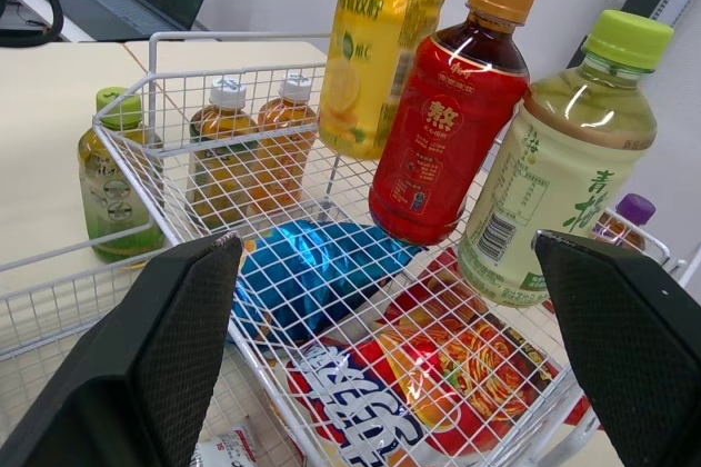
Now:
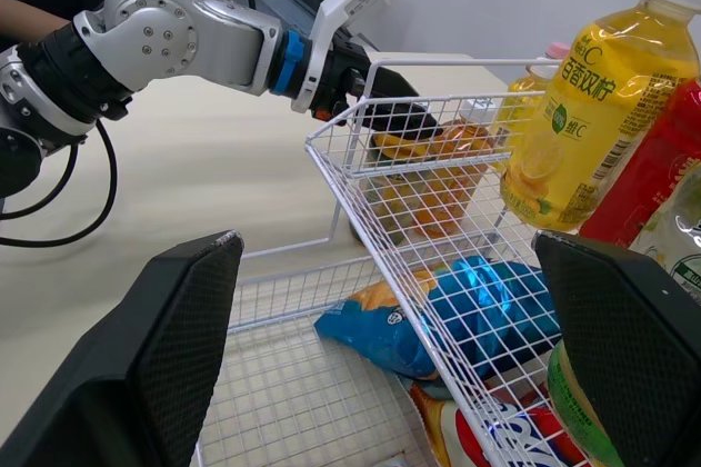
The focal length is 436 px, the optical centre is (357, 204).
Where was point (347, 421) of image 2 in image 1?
hidden
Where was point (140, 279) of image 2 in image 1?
on the gripper
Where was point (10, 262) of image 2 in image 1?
out of view
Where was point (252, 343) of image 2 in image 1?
hidden
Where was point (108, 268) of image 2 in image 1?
out of view
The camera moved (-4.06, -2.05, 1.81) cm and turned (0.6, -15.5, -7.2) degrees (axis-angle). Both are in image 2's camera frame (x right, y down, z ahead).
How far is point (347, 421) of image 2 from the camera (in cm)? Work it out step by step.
Same point in image 1: hidden, so can't triangulate
Estimated depth ≈ 29.6 cm
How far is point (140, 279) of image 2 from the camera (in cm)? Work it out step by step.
Same point in image 1: it moves with the camera, so can't triangulate
Estimated depth ≈ 7.0 cm
